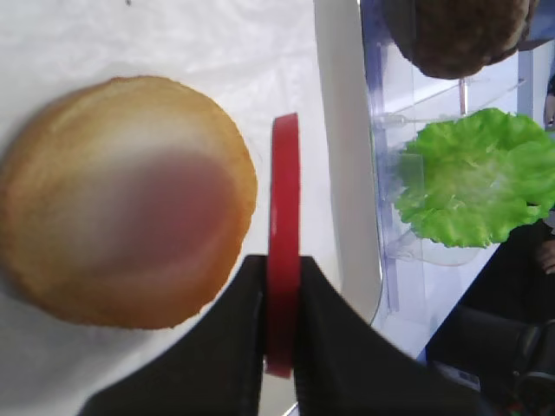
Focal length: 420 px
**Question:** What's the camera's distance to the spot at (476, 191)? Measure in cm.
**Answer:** Looks like 30.4 centimeters.

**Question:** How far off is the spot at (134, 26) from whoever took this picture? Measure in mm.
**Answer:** Roughly 160 millimeters from the viewpoint.

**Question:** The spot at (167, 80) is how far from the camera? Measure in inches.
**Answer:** That's 6.1 inches.

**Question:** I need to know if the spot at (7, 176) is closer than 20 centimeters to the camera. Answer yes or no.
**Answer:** yes

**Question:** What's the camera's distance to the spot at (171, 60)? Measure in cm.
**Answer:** 17.1 centimeters or so.

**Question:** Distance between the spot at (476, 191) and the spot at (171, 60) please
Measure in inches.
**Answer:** Estimated: 9.2 inches.

